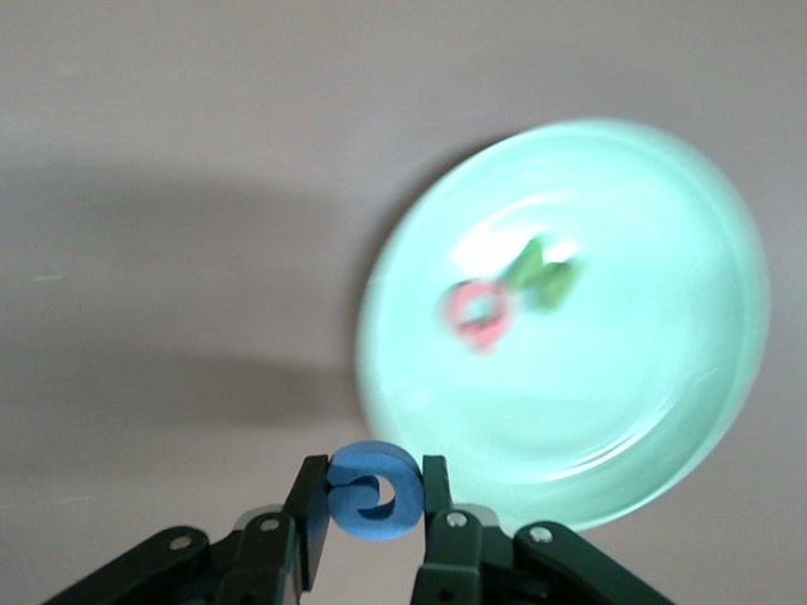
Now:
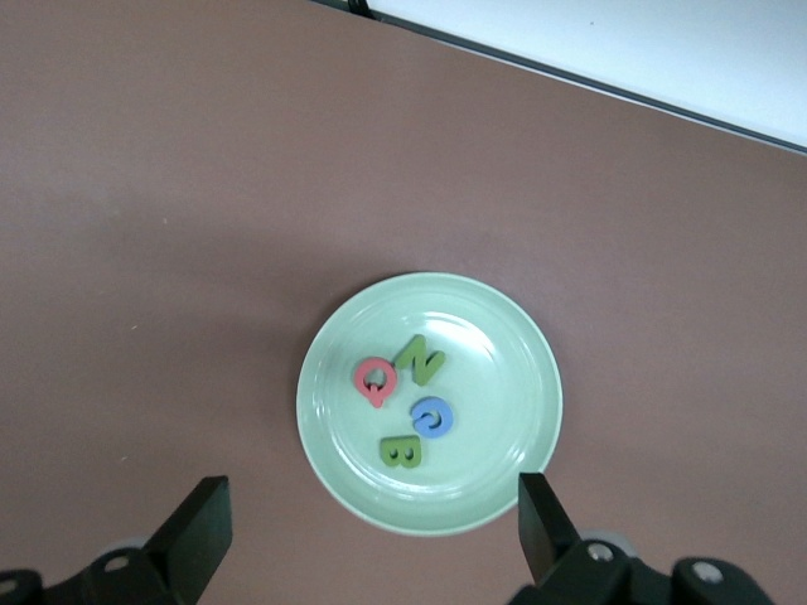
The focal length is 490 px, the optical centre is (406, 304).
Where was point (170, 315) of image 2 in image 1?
[106, 254]
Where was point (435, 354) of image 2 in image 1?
[560, 267]
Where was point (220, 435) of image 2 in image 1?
[228, 441]
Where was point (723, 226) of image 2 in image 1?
out of view
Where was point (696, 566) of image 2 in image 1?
on the gripper
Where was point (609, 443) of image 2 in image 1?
[783, 362]
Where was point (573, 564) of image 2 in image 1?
on the gripper
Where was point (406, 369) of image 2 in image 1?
[520, 292]
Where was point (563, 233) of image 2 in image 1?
[727, 59]
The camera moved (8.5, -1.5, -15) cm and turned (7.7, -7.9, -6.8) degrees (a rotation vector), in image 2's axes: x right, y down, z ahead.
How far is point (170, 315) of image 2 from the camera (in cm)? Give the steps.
In image 1: (106, 254)
Lens distortion: small
Without the rotation = (106, 254) rotated by (-7.7, 7.9, 6.8) degrees = (198, 293)
Parallax in x = 198 − 170 = 28 px
Pixels from centre = 198 − 406 = -208 px
Depth = (focal length × move right − pixels from centre × move ahead) / parallax = (490 × 8.5 − (-208) × (-15)) / 28 = (4165 − 3120) / 28 = 1045 / 28 = 37.3 cm
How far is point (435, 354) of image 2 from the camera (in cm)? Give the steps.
In image 1: (560, 267)
Lens distortion: small
Without the rotation = (560, 267) rotated by (-7.7, 7.9, 6.8) degrees = (638, 356)
Parallax in x = 638 − 435 = 203 px
Pixels from centre = 638 − 406 = 232 px
Depth = (focal length × move right − pixels from centre × move ahead) / parallax = (490 × 8.5 − 232 × (-15)) / 203 = (4165 − (-3480)) / 203 = 7645 / 203 = 37.7 cm
